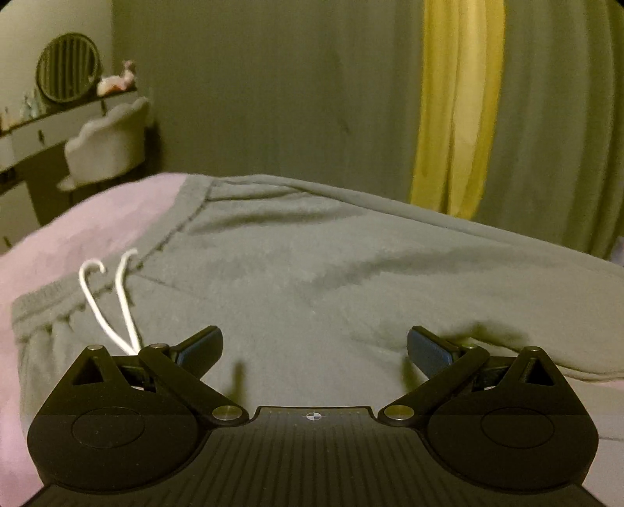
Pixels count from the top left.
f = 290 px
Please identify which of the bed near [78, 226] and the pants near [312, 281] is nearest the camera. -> the pants
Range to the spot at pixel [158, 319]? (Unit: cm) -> 19.7 cm
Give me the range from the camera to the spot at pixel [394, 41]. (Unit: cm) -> 75.7 cm
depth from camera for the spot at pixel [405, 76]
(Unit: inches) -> 32.2 in
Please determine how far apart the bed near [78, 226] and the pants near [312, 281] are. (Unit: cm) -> 38.6 cm
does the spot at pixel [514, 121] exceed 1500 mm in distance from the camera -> nope
